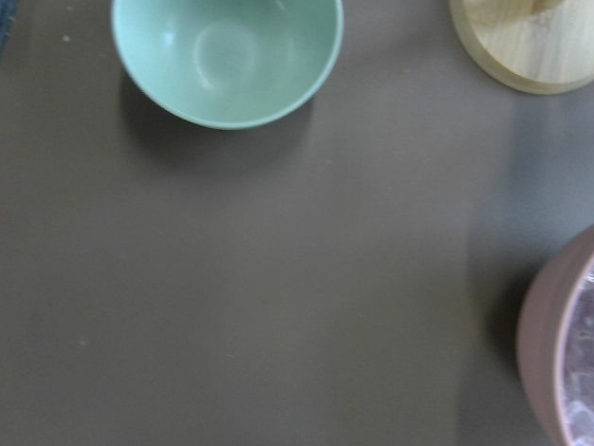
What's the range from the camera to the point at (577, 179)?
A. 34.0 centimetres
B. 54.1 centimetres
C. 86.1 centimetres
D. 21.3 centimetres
A. 34.0 centimetres
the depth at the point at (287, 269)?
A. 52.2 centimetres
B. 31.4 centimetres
B. 31.4 centimetres
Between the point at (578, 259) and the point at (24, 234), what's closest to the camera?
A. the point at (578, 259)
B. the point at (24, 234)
A. the point at (578, 259)
